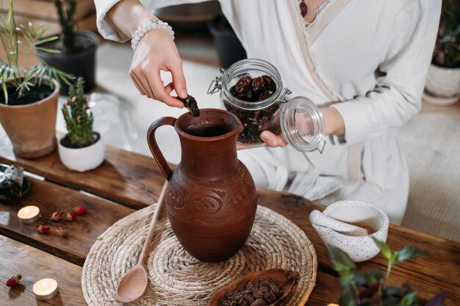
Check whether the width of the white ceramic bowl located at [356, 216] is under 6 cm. No
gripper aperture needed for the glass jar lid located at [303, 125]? It's about 9.3 cm across.
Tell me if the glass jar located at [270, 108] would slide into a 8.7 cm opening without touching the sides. No
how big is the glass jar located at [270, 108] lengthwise 20.7 cm.
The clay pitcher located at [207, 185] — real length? 22.3 cm.
